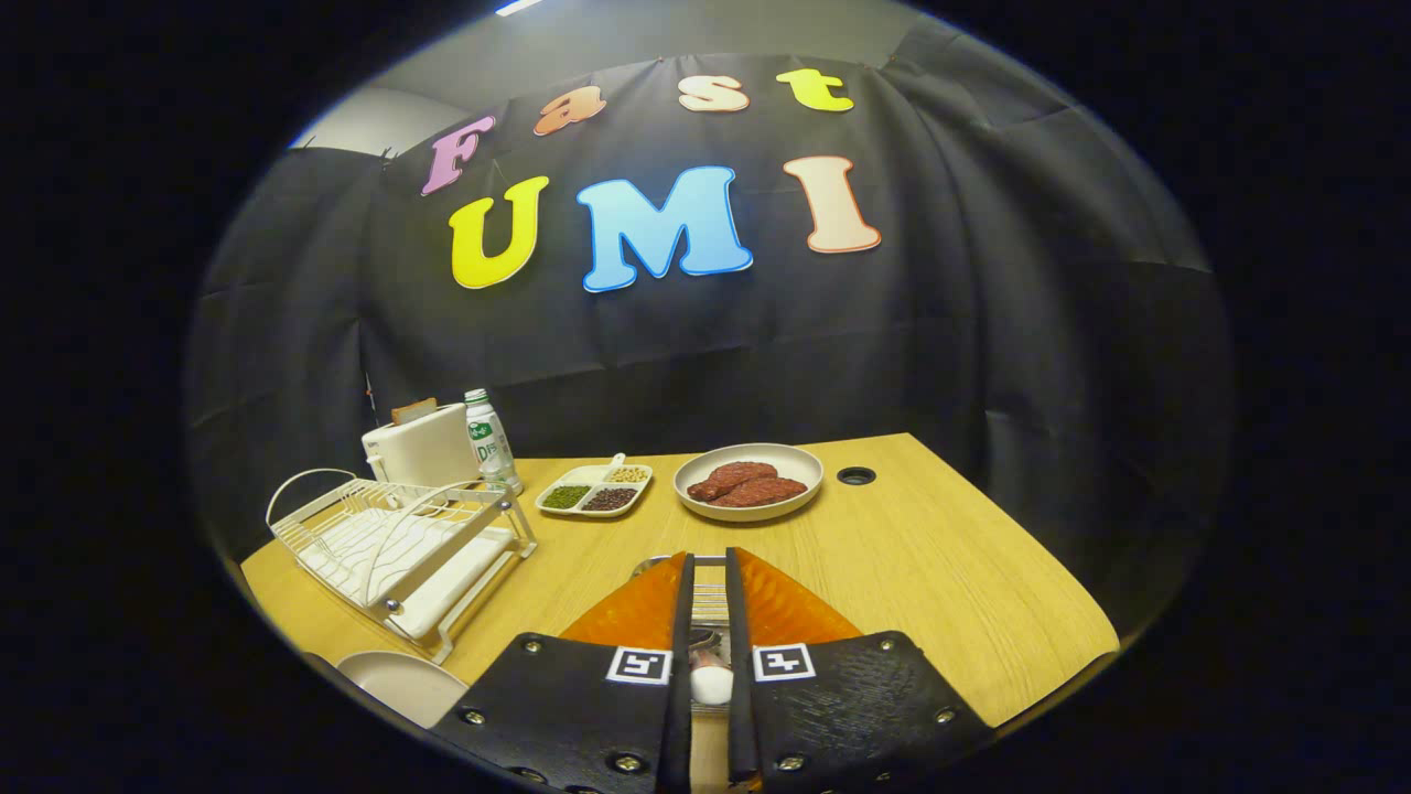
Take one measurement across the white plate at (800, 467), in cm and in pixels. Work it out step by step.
Real span ≈ 19.6 cm
Opposite edges: (675, 486), (822, 478)
Apparent span = √((822 - 675)² + (486 - 478)²) = 147 px
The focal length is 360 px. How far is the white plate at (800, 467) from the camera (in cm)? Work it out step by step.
Distance from the camera = focal length · real span / apparent span = 360 · 19.6 / 147 = 48.0 cm
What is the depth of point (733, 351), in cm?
70.5
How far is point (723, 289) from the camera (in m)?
0.679
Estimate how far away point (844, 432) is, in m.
0.723
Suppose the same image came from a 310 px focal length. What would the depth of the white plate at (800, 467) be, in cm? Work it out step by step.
Distance from the camera = focal length · real span / apparent span = 310 · 19.6 / 147 = 41.3 cm
